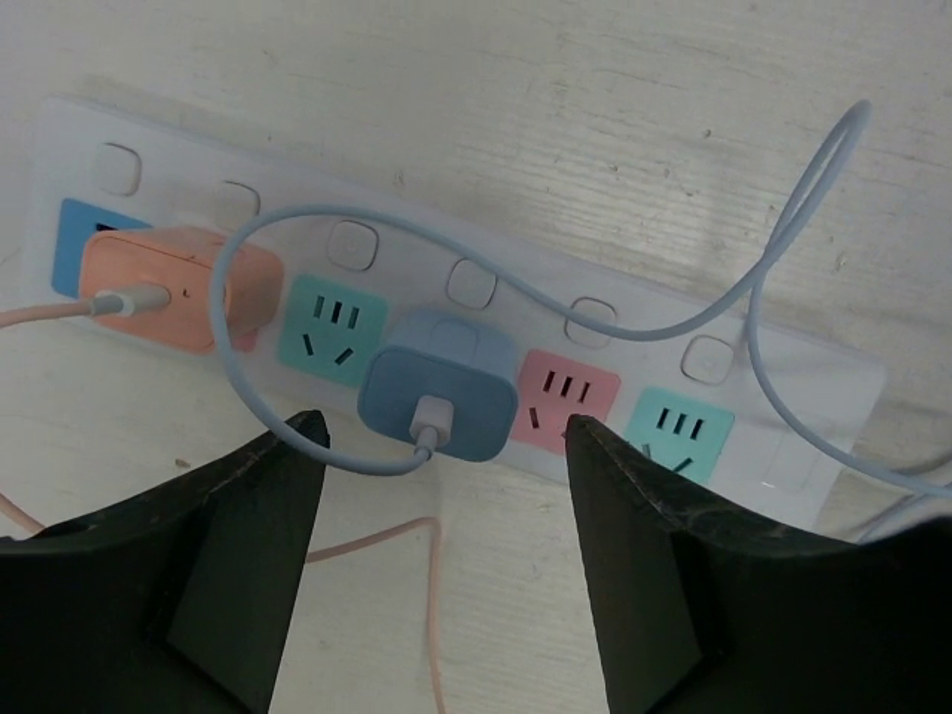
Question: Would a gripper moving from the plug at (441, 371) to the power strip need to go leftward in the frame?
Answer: No

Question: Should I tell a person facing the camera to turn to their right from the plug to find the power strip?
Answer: No

